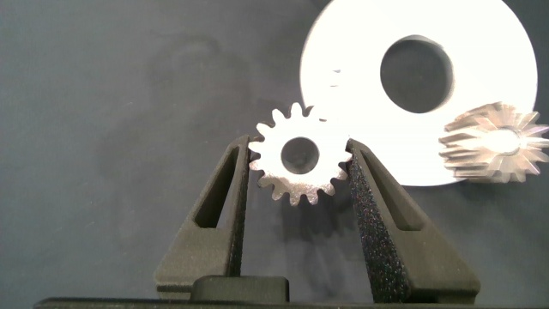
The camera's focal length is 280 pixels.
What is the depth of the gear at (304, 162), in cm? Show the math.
Physical size ≈ 3.6 cm
Edge pixels: (257, 126), (331, 183)
Size in pixels = √((331 − 257)² + (183 − 126)²) = 93 px
Distance = focal length × physical size / size in pixels = 280 × 3.6 / 93 = 10.8 cm
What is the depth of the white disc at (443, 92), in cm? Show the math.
Physical size ≈ 14.1 cm
Edge pixels: (303, 92), (535, 92)
Size in pixels = 535 − 303 = 232 px
Distance = focal length × physical size / size in pixels = 280 × 14.1 / 232 = 17.0 cm
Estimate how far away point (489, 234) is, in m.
0.169
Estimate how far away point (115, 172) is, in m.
0.180
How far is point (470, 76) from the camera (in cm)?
17.1
